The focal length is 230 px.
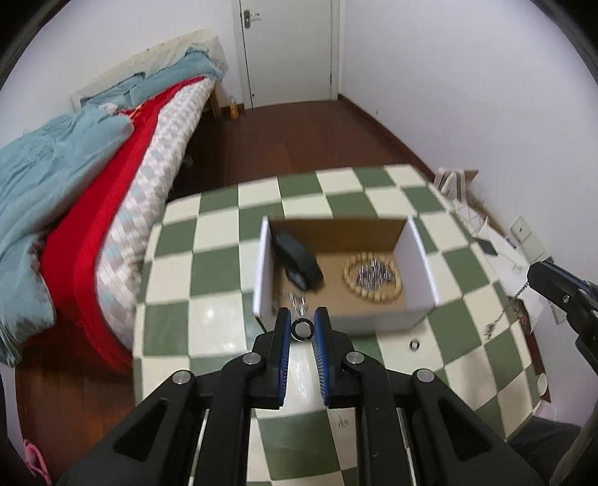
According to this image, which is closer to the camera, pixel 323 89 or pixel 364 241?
pixel 364 241

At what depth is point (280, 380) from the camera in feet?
0.221

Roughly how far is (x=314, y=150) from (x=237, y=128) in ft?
2.371

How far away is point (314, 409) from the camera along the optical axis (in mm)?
198

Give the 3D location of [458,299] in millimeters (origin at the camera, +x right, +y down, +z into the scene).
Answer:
(219, 64, 261)

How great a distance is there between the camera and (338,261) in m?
0.302

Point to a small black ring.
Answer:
[302,330]

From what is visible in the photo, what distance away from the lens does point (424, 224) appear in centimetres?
34.2

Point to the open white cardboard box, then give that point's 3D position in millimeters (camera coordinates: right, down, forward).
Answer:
(419, 258), at (130, 5, 230)

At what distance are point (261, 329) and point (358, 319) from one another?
11.5cm

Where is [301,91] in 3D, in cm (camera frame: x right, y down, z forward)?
(0.2, -153.8, 178.9)

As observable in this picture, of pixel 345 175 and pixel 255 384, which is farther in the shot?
pixel 345 175

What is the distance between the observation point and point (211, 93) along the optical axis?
1.521m

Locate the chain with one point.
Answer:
(489, 330)

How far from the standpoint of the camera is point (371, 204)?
14.49 inches

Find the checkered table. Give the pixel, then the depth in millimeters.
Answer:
(209, 317), 260 millimeters

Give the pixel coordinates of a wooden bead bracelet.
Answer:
(374, 276)

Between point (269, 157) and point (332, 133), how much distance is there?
51.0 cm

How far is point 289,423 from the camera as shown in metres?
0.189

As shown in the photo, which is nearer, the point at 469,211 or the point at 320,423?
the point at 320,423

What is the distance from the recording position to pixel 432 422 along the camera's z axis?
4.0cm

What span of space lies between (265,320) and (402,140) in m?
1.452
